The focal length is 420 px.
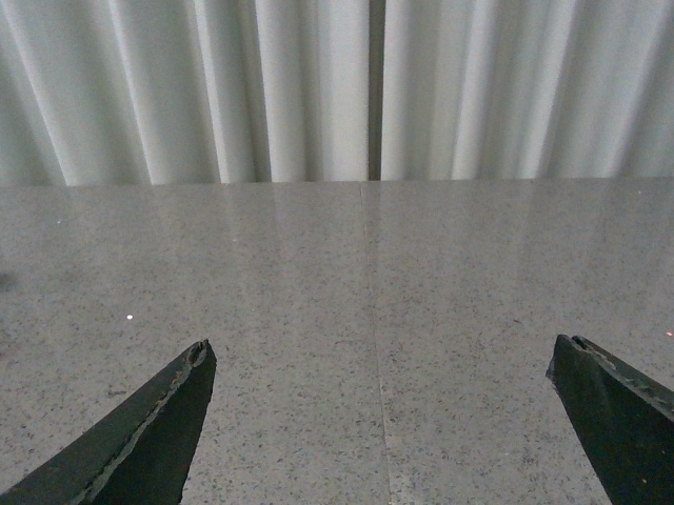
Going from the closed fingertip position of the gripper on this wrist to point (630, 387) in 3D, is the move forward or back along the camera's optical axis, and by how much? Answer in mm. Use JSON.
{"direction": "back", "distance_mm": 23}

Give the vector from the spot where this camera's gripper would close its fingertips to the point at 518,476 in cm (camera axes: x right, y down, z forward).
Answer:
(9.6, 10.3, 13.8)

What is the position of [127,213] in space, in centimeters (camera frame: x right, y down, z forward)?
(-28.6, -6.1, 57.0)

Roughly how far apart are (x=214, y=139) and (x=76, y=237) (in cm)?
27.3

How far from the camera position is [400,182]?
2.168ft

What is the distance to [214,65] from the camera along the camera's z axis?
589mm

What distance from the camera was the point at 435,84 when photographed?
63.5 centimetres

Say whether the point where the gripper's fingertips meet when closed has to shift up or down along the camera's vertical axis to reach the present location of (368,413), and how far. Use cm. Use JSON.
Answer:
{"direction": "down", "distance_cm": 8.1}

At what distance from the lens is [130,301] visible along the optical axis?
0.39 m

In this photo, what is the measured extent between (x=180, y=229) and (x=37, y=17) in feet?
1.17

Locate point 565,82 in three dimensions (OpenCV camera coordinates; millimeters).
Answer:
(340, -262, 621)

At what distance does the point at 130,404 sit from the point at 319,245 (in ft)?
1.35

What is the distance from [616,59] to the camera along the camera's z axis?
24.11 inches

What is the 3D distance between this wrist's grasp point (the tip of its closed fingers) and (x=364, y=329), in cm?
25.6

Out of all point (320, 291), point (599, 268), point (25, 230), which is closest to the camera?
point (320, 291)

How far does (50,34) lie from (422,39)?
518 mm

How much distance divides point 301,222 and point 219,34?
11.53 inches

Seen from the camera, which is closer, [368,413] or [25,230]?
[368,413]

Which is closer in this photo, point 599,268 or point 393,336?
point 393,336

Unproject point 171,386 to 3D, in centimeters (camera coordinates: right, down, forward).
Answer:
(-3.2, 2.5, 7.9)

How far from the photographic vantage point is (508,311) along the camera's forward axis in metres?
0.37

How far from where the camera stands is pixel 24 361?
0.32 metres

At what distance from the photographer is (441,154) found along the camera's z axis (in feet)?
2.25

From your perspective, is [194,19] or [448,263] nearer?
[448,263]

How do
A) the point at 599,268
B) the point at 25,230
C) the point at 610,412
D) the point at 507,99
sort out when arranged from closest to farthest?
the point at 610,412 < the point at 599,268 < the point at 25,230 < the point at 507,99

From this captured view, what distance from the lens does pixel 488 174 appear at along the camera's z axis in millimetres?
702

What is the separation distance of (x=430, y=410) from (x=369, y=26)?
0.52 meters
